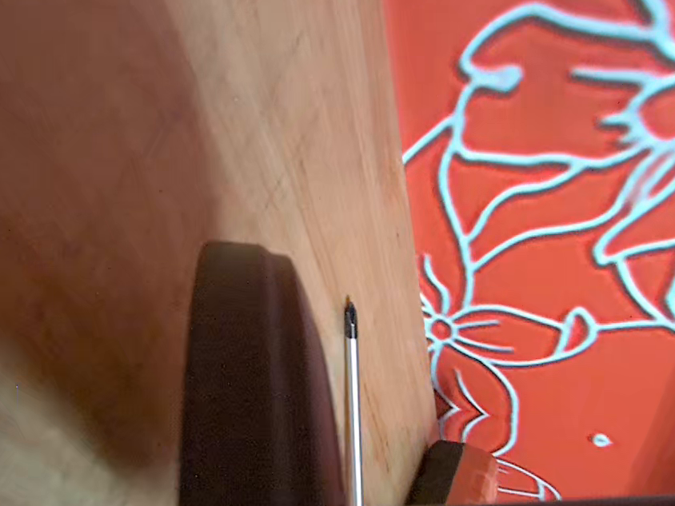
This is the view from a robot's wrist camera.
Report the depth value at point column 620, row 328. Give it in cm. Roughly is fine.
39 cm
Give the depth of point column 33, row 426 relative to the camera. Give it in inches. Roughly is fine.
4 in
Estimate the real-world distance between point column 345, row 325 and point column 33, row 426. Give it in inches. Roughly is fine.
7 in
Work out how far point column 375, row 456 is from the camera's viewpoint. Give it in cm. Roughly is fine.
34 cm
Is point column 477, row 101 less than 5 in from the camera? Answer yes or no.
no
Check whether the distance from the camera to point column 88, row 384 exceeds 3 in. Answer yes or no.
yes
